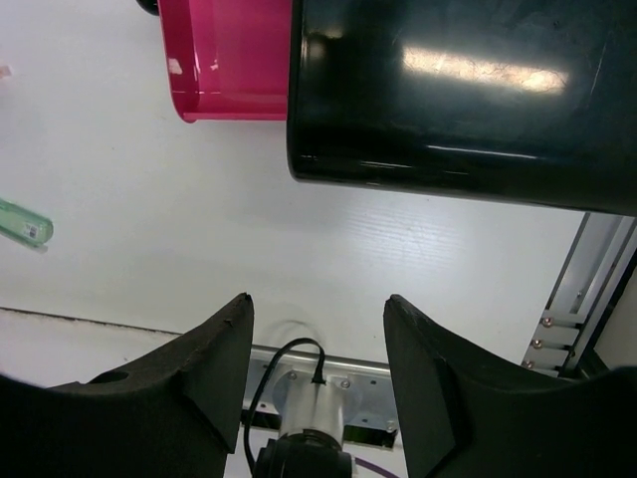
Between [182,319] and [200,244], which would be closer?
[200,244]

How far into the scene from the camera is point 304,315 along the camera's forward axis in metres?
0.41

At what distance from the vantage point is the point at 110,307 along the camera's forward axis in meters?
0.43

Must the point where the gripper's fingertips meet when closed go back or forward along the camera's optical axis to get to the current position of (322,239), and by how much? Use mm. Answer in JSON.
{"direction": "forward", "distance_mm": 223}

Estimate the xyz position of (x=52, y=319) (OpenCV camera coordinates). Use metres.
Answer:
(-0.309, 0.085, 0.437)

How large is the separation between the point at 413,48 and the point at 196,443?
0.448 ft

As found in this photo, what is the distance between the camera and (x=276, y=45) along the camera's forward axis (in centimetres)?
29.6

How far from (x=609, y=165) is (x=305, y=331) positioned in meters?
0.33

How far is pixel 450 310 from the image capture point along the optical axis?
396 mm

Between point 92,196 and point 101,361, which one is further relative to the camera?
point 101,361

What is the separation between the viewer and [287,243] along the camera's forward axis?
0.38 meters

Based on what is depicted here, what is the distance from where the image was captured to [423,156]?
0.503ft

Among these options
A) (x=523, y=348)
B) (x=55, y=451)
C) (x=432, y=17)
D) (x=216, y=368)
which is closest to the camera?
(x=55, y=451)

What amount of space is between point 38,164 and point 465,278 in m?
0.42

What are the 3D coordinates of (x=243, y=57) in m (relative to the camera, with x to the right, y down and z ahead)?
(-0.064, -0.145, 0.302)

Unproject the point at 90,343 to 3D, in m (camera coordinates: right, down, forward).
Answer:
(-0.272, 0.114, 0.447)

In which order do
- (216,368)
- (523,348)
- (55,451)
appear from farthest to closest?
1. (523,348)
2. (216,368)
3. (55,451)

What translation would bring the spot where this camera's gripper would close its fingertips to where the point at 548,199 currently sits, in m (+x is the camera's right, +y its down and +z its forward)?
(0.096, -0.040, 0.014)

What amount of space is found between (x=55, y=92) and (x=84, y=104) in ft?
0.08

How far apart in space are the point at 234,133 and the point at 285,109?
6.4cm

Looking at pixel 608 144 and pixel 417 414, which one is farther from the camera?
pixel 608 144

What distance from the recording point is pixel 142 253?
39.4cm

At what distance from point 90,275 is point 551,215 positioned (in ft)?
1.50

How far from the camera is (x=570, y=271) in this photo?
0.37 m

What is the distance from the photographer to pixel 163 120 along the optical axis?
33.5 cm

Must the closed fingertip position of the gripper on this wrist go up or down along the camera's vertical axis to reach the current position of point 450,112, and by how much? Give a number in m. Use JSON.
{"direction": "up", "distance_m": 0.071}

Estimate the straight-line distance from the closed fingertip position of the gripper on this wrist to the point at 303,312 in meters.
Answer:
0.27
